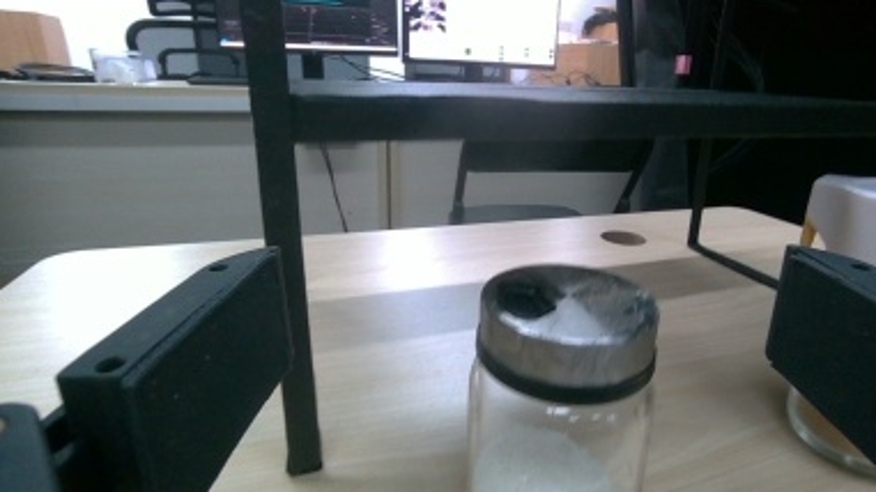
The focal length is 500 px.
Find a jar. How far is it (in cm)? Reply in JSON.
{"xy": [562, 398], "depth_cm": 15.1}
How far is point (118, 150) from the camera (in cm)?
136.6
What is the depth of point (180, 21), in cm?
209.2
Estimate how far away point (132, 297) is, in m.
0.422
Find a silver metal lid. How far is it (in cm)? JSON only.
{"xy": [569, 327], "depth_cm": 15.2}
